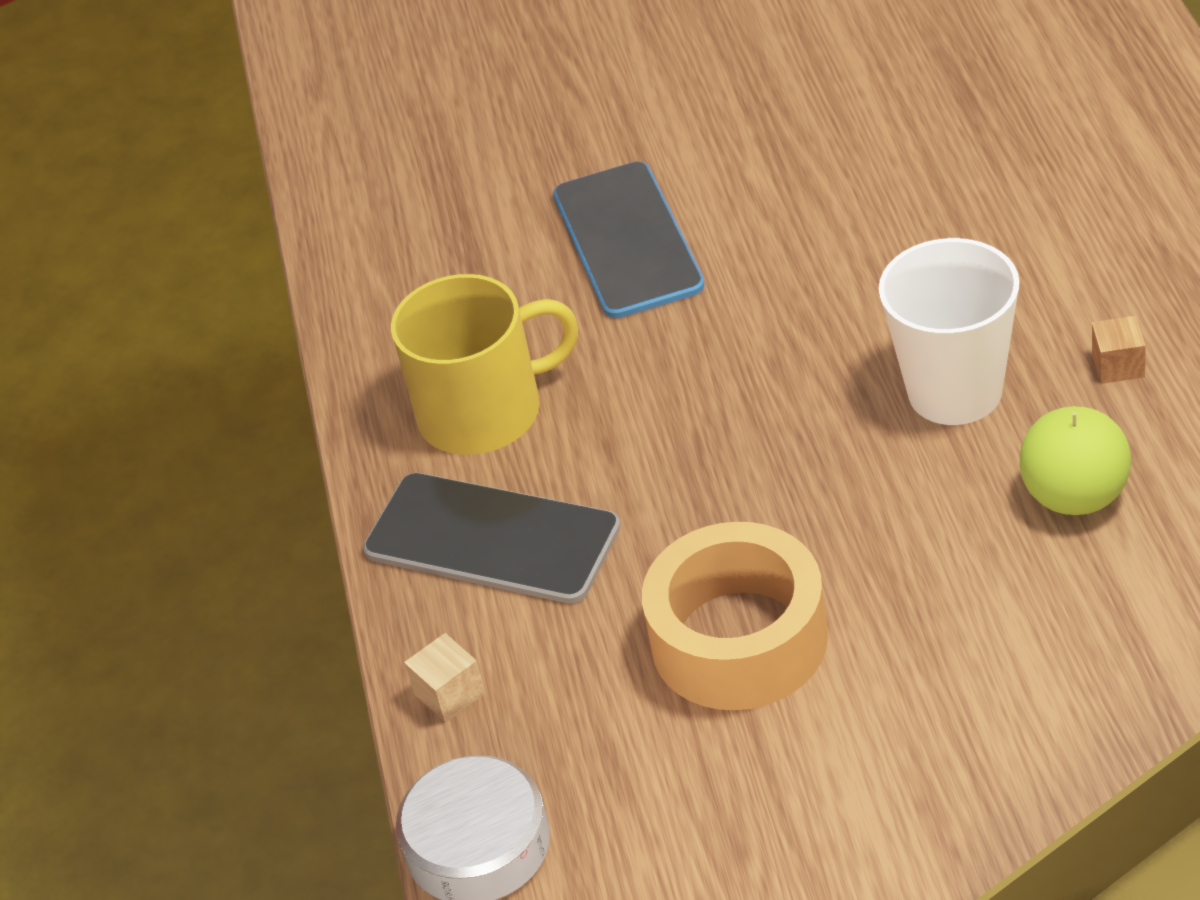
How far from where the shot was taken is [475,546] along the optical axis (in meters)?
1.608

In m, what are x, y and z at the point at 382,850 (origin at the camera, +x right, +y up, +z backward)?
(-0.226, -0.416, -2.607)

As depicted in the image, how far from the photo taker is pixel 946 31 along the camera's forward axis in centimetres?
192.2

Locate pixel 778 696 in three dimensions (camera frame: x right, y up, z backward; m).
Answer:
(0.106, -0.147, -1.495)

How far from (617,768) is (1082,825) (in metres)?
0.293

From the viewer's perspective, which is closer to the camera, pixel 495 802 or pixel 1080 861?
pixel 1080 861

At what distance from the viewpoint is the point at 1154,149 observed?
1793 mm

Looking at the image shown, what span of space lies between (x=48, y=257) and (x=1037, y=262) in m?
1.944

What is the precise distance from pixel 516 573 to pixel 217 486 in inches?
58.50

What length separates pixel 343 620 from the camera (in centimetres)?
283.7

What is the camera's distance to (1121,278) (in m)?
1.706

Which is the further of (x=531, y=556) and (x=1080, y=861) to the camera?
(x=531, y=556)

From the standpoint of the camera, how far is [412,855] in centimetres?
141.6

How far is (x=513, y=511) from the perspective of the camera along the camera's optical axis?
162.5 centimetres

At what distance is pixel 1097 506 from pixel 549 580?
0.343m

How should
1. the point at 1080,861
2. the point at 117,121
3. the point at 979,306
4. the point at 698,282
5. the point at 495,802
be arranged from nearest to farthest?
the point at 1080,861
the point at 495,802
the point at 979,306
the point at 698,282
the point at 117,121

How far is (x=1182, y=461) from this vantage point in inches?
62.32
